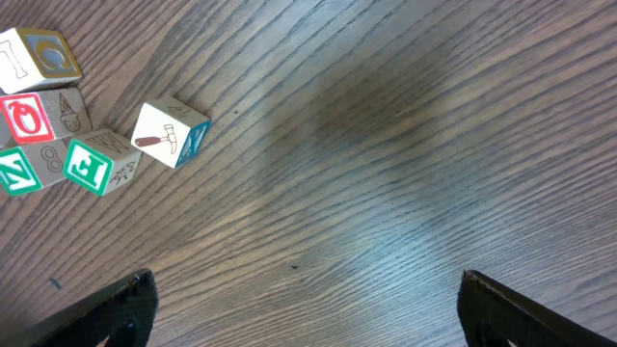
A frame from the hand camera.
| distance to the spot at (74, 296) minus distance to the spot at (87, 125) (centimeters) | 7 |
| dist the spot at (322, 147) to the spot at (238, 272) (centimeters) | 12 |
| the spot at (247, 227) camera depth (centimeters) | 23 |
| farther target (the spot at (18, 97), the spot at (238, 272)) | spot at (238, 272) |
| estimated 3D distance, the spot at (87, 125) to the spot at (18, 97) (centimeters) | 4 |
